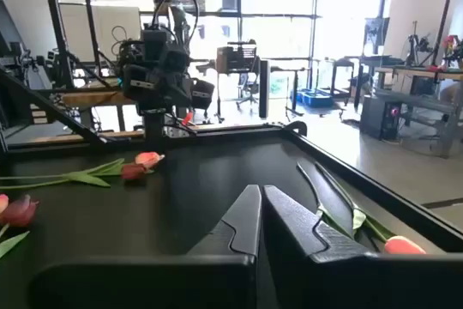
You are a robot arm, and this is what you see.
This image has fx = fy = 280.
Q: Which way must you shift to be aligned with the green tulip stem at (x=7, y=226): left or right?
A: left
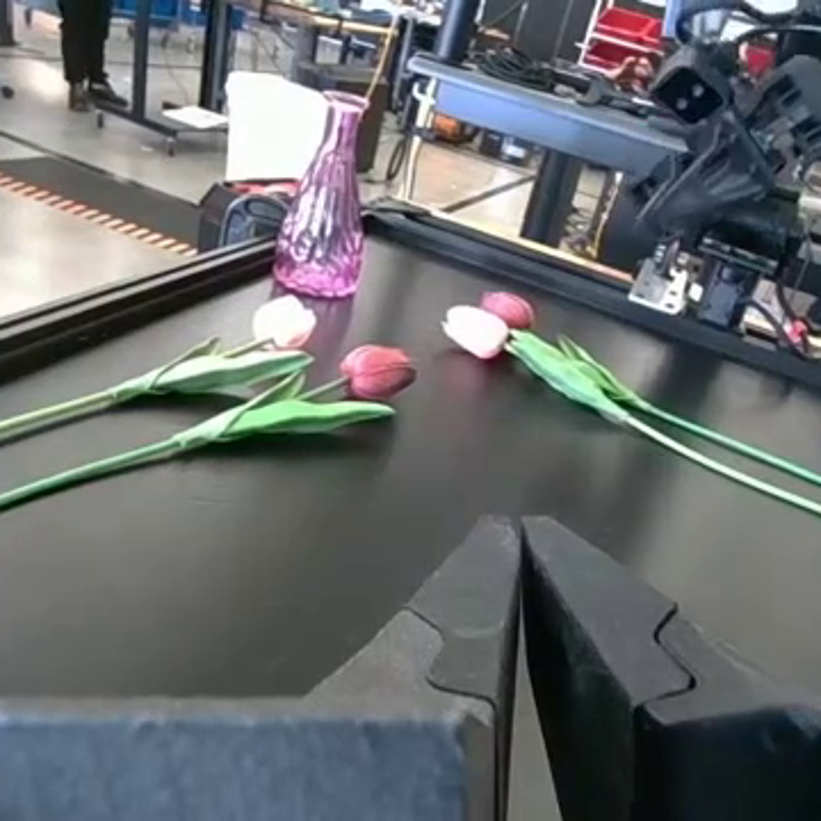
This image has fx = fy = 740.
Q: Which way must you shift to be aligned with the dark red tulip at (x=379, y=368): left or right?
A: left
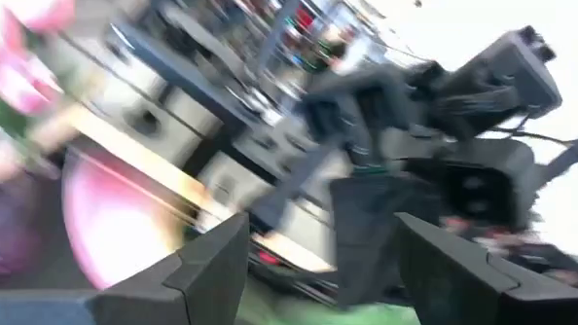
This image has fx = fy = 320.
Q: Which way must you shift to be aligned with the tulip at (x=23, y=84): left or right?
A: left
